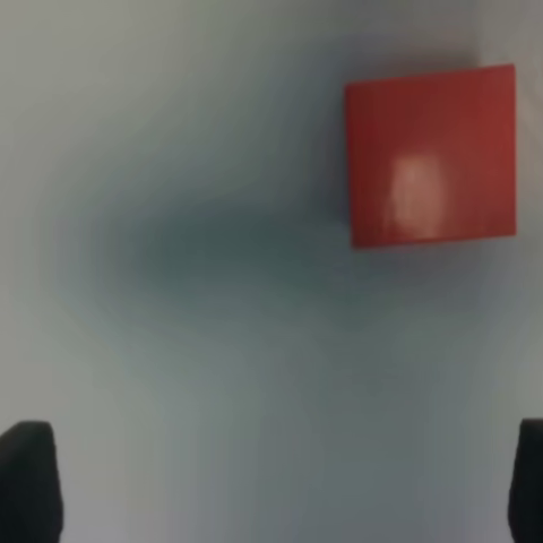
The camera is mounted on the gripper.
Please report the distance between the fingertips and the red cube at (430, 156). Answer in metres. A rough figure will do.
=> Distance is 0.08m.
